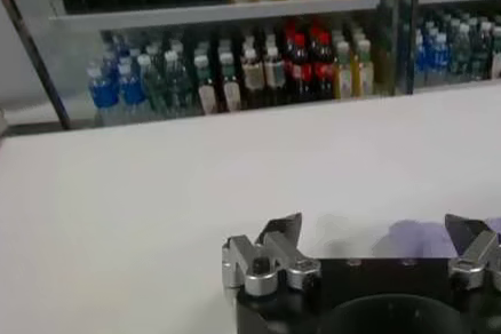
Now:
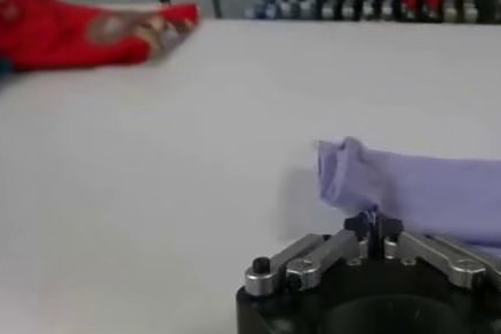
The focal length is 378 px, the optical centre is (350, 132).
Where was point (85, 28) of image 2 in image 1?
out of view
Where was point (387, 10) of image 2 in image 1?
[272, 51]
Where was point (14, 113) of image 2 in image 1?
out of view
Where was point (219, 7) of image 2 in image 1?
[44, 70]
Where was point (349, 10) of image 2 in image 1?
[227, 56]
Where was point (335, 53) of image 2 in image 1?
[261, 179]
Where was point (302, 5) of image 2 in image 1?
[166, 55]
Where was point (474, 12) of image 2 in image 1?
[366, 43]
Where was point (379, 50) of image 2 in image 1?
[326, 162]
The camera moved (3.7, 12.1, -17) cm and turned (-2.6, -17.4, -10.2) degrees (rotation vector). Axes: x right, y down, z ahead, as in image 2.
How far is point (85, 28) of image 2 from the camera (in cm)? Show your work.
In image 1: out of view, so can't triangulate
Depth ≈ 51.8 cm
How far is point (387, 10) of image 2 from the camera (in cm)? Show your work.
In image 1: (272, 51)
Lens distortion: small
Without the rotation = (272, 51) rotated by (2.6, 17.4, 10.2) degrees = (404, 31)
Parallax in y = 31 - 10 = 21 px
Pixels from centre = 31 - 132 = -101 px
Depth = (focal length · move down - pixels from centre · move ahead) / parallax = (378 · 12.1 - (-101) · (-17)) / 21 = (4573.8 - 1717) / 21 = 2856.8 / 21 = 136.0 cm
